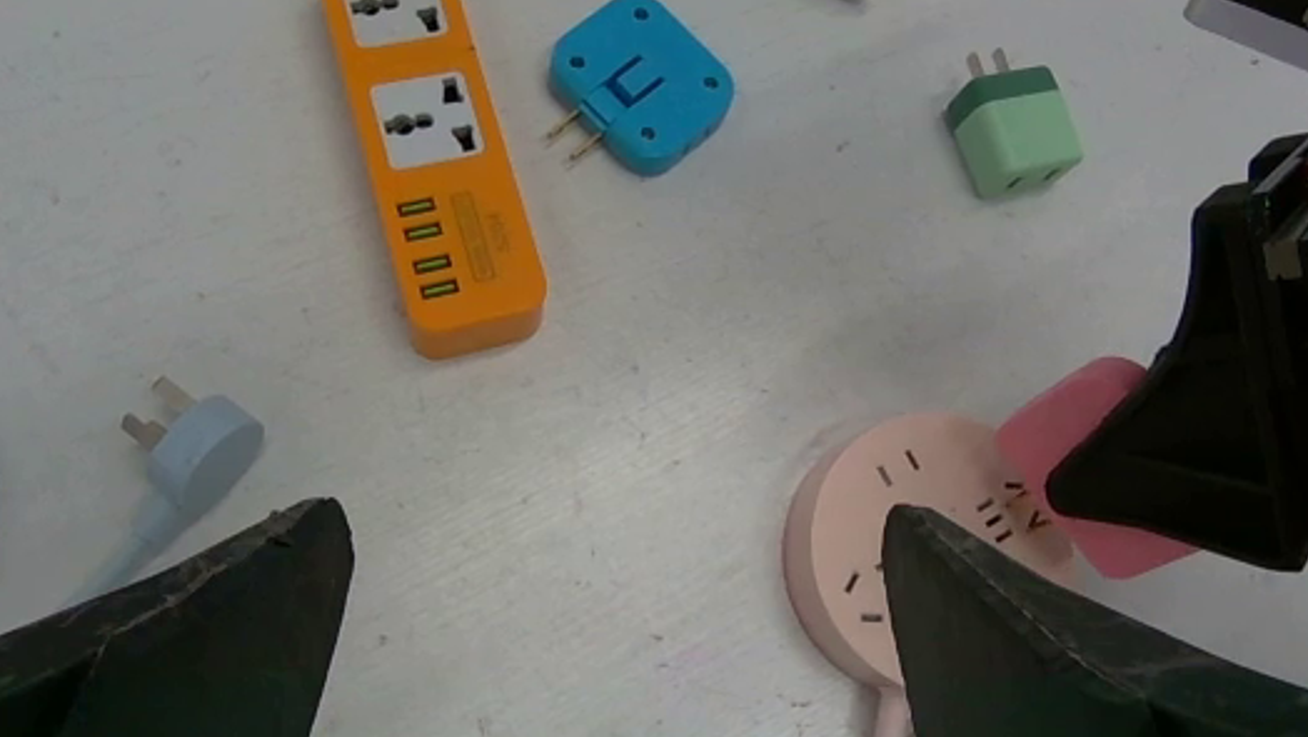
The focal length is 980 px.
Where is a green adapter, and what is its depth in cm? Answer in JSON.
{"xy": [1012, 133], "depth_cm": 39.9}
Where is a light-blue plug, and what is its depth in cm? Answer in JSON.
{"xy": [193, 443], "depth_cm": 30.4}
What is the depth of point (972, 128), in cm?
40.9
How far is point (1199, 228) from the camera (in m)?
0.236
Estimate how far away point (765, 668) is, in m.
0.354
